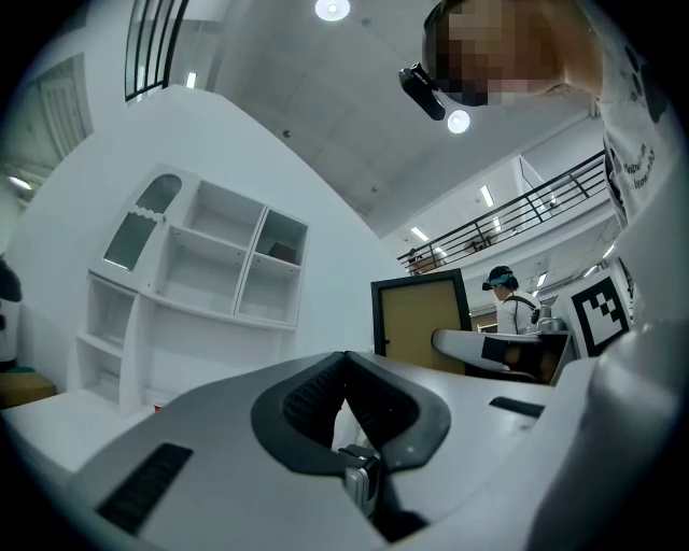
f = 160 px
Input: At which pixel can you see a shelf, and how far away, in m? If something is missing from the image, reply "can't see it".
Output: (x=206, y=281), 0.727 m
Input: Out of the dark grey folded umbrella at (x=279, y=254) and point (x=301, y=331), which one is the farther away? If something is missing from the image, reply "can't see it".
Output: can't see it
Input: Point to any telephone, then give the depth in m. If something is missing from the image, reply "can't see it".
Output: can't see it
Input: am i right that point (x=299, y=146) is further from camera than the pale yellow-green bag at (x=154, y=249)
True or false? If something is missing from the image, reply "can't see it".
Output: can't see it
